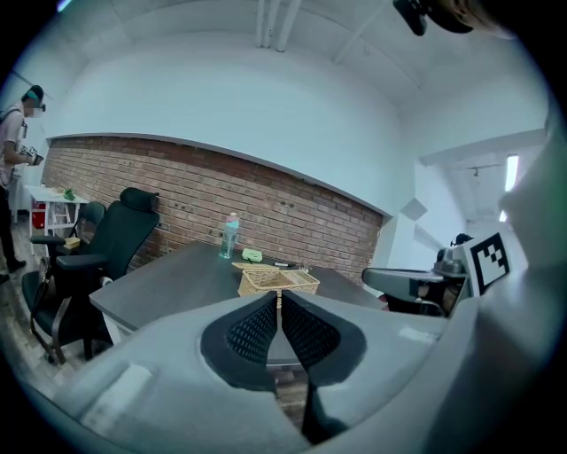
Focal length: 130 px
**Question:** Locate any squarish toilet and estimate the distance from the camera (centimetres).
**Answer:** not visible

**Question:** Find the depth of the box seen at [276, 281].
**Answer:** 55.1 cm

